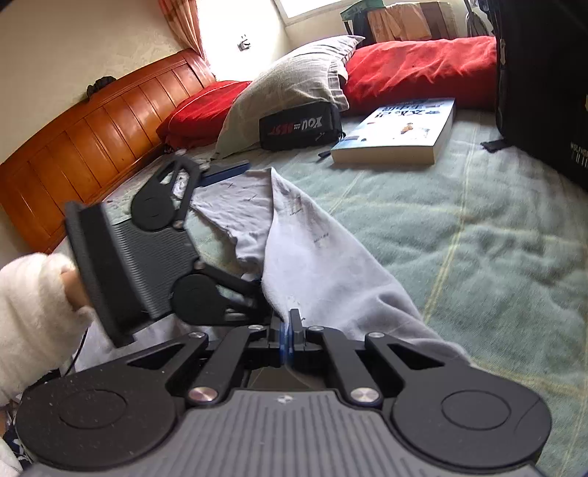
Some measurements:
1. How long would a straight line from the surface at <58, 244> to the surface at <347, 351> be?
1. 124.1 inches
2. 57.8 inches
2
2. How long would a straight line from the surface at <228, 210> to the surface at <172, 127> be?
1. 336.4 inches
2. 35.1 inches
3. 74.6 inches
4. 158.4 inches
2
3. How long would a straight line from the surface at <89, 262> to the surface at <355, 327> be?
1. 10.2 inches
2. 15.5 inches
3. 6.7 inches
3
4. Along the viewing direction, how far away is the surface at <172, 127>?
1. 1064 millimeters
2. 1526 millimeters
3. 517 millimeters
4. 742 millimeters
1
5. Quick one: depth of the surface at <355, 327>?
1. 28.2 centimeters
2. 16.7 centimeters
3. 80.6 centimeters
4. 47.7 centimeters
2
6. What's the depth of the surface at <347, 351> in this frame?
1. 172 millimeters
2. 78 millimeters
2
